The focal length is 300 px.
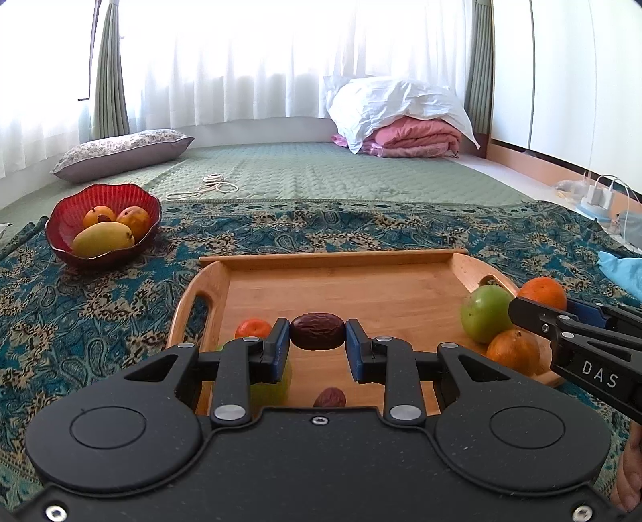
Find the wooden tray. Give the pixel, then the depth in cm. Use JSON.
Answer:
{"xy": [341, 281], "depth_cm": 36.6}

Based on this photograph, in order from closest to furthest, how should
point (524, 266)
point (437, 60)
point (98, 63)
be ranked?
point (524, 266)
point (98, 63)
point (437, 60)

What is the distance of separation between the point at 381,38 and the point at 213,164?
48.33 inches

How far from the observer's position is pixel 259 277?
0.366 metres

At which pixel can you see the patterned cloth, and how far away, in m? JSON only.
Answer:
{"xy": [100, 321], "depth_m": 0.275}

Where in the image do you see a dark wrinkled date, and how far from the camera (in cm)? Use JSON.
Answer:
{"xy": [317, 331], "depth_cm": 14.0}

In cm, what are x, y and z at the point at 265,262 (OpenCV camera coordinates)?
(-6.9, 1.1, 37.7)

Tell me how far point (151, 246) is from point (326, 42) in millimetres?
1513

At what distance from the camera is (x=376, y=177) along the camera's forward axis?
0.934 metres

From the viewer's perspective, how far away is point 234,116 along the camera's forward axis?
4.945ft

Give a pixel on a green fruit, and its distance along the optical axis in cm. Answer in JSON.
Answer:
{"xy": [484, 307], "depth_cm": 24.8}

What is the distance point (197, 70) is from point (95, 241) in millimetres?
1444

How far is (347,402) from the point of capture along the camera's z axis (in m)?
0.213

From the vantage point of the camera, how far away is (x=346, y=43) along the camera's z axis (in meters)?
1.378

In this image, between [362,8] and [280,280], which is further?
[362,8]

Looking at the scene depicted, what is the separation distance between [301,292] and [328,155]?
1035 mm

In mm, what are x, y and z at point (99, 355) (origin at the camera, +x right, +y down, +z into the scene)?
(-225, 105, 232)

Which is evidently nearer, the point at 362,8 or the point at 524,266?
the point at 524,266

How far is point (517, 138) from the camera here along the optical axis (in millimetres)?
1260

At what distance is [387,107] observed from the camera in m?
1.277

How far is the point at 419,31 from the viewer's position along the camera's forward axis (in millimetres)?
1368
